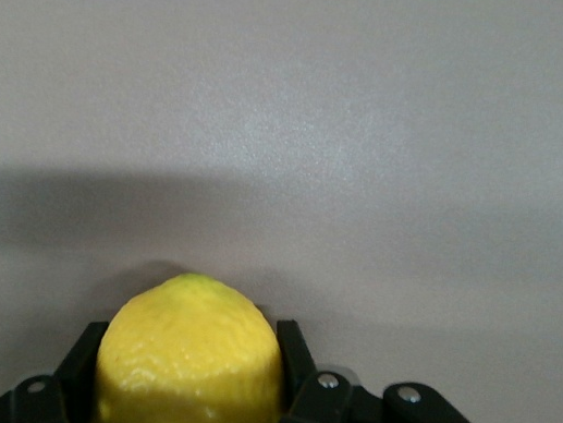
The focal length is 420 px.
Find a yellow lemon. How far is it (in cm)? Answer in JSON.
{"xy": [186, 362], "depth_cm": 11.5}
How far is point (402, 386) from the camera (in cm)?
10.6
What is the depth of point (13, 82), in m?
0.161
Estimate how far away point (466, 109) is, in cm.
17.2
